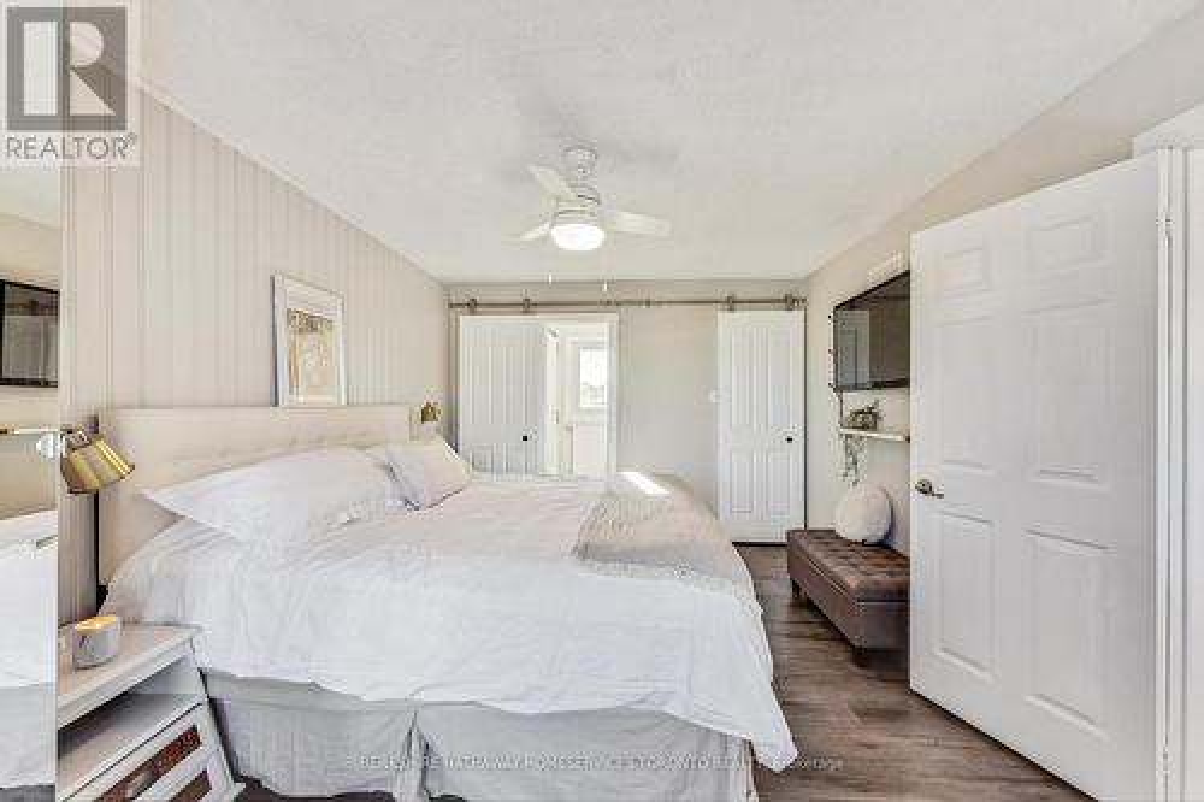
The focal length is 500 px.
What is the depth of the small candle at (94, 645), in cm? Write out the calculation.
Edge pixels: (97, 616), (97, 666)
Actual size ≈ 14.0 cm
Size in pixels = 666 - 616 = 50 px
Distance from the camera = focal length * actual size / size in pixels = 500 * 14.0 / 50 = 140.0 cm
